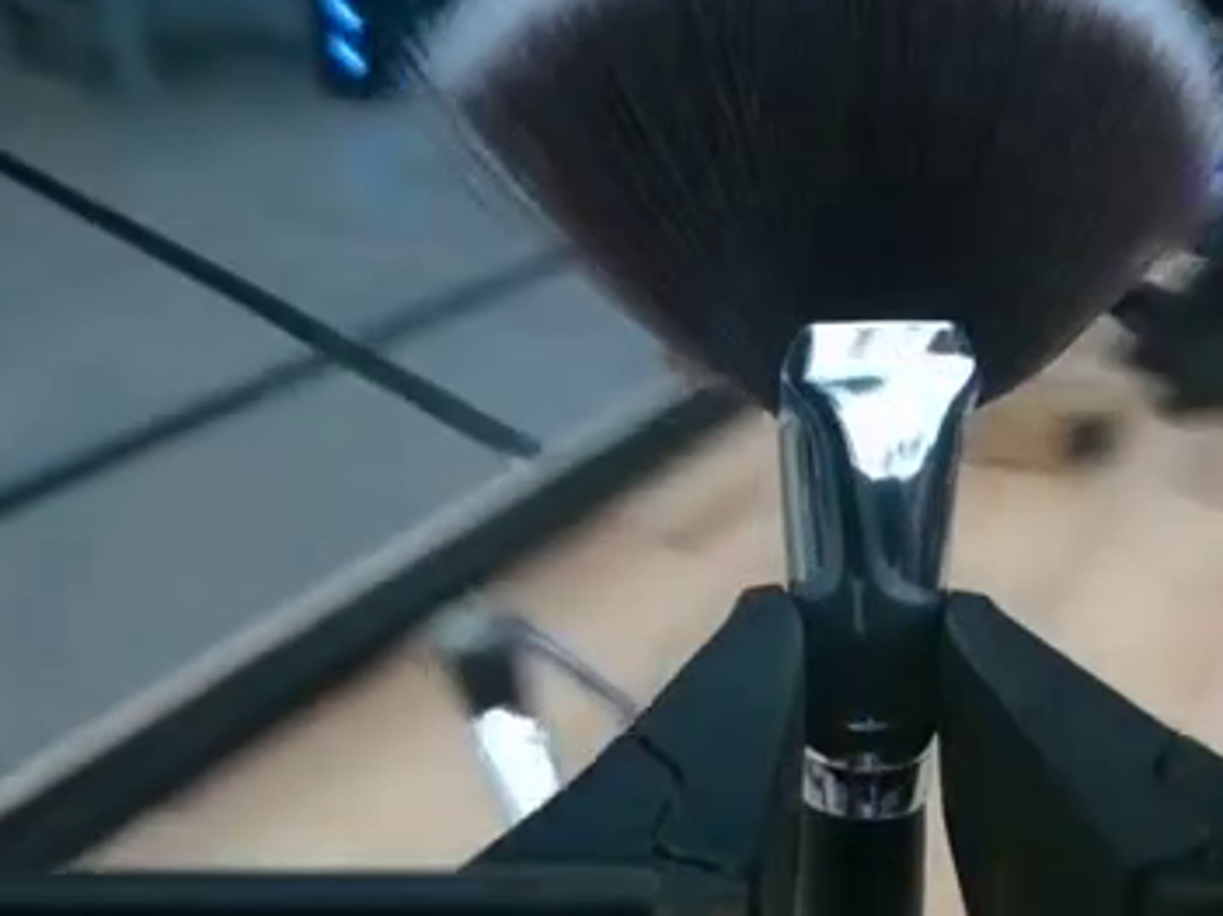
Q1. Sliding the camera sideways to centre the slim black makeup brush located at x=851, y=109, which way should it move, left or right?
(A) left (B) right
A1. (B) right

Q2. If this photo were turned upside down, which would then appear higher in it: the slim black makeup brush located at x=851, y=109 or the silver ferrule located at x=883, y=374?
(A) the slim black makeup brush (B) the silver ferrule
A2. (B) the silver ferrule

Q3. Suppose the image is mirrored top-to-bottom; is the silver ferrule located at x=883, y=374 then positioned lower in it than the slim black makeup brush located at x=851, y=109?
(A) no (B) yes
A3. (A) no

